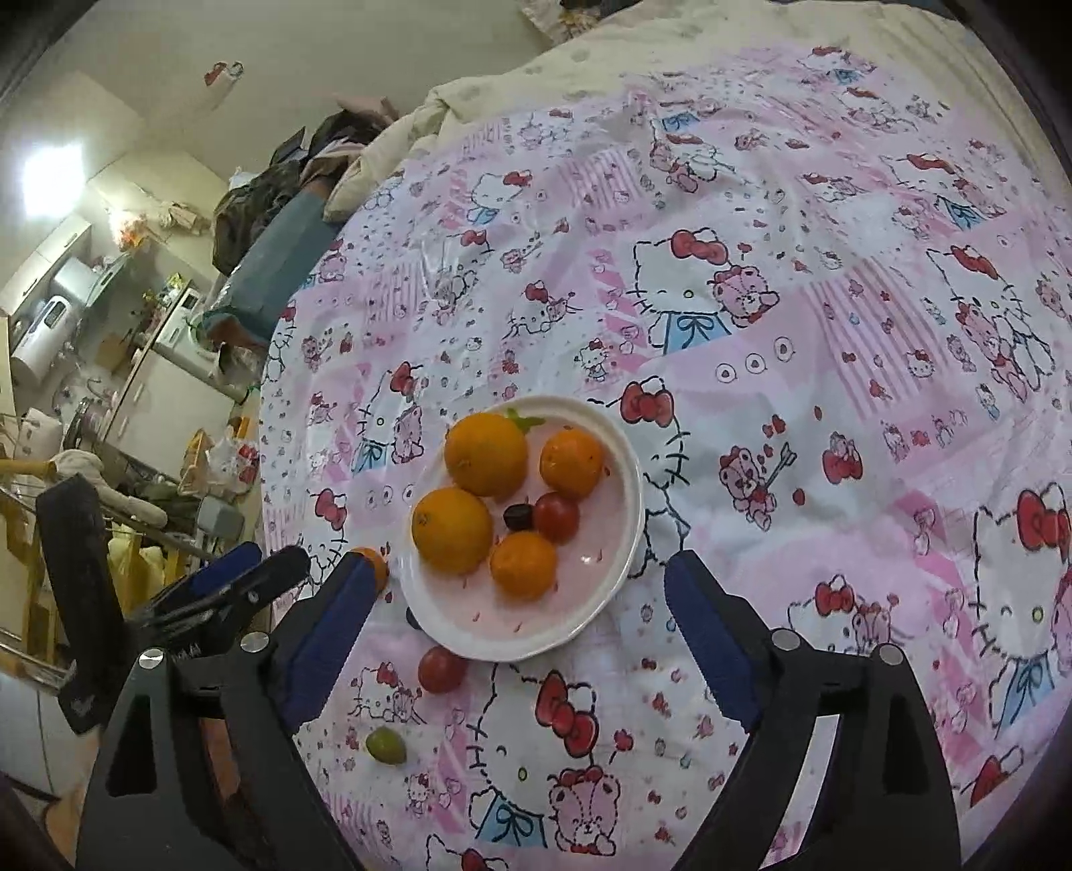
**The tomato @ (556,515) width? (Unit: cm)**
Roughly 3.2 cm.

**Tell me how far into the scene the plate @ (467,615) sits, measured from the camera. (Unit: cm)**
About 27.9 cm from the camera.

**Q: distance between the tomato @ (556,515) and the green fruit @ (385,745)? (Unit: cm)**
I get 22.4 cm.

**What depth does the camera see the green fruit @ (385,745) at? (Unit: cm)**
24.4 cm or so.

